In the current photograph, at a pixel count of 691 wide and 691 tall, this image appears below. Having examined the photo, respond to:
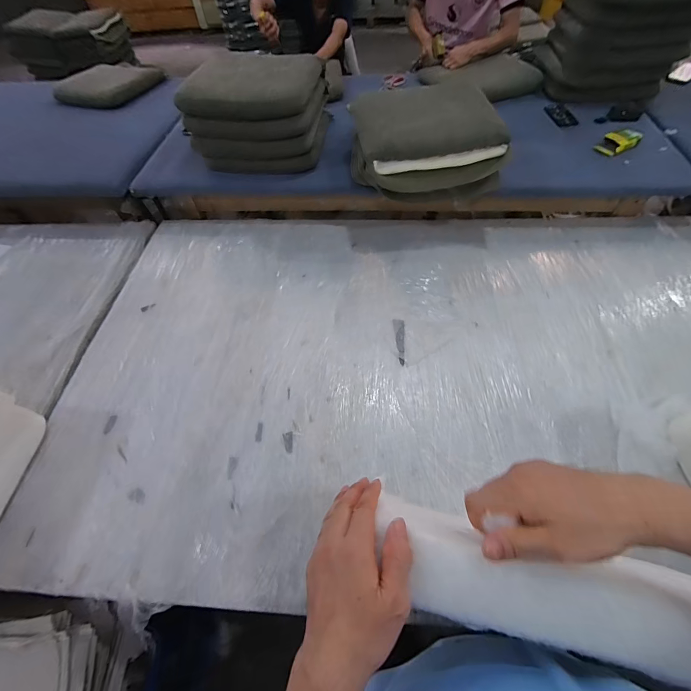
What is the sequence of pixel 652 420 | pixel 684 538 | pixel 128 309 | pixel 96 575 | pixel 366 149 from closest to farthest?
pixel 684 538 → pixel 96 575 → pixel 652 420 → pixel 366 149 → pixel 128 309

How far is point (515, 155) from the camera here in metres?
1.33

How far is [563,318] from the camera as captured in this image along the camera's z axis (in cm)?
98.0

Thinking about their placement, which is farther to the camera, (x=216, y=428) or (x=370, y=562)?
(x=216, y=428)

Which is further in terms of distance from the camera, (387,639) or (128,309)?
(128,309)

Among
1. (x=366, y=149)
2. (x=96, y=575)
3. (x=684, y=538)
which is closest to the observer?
(x=684, y=538)

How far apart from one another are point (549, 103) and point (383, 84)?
0.73 metres

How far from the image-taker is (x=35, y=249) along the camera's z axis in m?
1.24

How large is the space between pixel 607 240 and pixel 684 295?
11.08 inches

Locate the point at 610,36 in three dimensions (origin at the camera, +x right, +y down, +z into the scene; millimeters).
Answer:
(1041, -1214, 1308)

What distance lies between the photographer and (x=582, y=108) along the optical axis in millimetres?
1351

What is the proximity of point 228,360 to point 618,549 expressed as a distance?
2.934ft

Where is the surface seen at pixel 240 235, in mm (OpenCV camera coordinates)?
(-391, -407, 1237)

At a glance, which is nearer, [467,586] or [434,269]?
[467,586]

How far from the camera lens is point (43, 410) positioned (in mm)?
886

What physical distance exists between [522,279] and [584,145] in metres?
0.63

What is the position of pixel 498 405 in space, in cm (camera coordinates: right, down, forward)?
(38.8, 15.2, 84.4)

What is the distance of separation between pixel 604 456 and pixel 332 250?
0.96m

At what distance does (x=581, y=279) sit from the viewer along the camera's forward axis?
3.482 feet

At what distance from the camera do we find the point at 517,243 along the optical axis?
1162 mm

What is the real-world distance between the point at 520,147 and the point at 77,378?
175.3cm

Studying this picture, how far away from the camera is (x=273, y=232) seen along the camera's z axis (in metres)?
1.23

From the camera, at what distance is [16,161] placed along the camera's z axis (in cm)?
155.2
